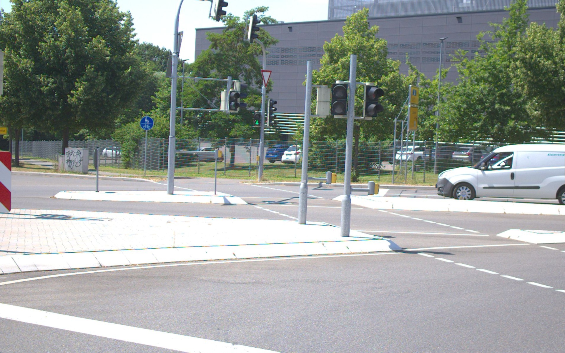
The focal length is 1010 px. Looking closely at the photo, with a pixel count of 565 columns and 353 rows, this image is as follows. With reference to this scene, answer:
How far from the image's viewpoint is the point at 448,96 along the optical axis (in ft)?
187

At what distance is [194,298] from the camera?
1053 centimetres

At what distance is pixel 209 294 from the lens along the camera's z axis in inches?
425

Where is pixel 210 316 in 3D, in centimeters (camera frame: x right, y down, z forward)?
(-65, 133, 941)

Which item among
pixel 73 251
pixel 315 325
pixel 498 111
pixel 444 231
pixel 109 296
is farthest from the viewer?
pixel 498 111

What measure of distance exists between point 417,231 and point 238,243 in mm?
6776

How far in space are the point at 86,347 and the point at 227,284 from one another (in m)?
4.16

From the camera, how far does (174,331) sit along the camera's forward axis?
28.0ft

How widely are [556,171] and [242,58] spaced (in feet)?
116

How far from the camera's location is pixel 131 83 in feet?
168

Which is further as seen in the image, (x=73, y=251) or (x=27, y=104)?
(x=27, y=104)

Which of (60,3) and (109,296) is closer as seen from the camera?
(109,296)

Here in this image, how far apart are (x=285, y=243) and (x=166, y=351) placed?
8.17 metres

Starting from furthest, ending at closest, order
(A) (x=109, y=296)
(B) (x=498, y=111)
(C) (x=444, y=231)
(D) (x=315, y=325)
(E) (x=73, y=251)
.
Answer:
(B) (x=498, y=111)
(C) (x=444, y=231)
(E) (x=73, y=251)
(A) (x=109, y=296)
(D) (x=315, y=325)

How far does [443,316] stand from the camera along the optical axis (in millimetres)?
10020

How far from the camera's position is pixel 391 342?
839cm

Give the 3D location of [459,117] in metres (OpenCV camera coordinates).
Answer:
(8.82, -2.70, 49.63)

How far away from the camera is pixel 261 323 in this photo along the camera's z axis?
30.1 ft

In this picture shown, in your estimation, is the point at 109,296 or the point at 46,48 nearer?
the point at 109,296

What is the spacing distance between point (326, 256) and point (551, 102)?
1017 inches

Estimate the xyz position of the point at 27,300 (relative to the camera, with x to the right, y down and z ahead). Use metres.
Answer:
(-2.48, 1.24, 9.89)

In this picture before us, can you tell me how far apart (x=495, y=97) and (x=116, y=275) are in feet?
127

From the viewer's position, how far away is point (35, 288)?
1070cm
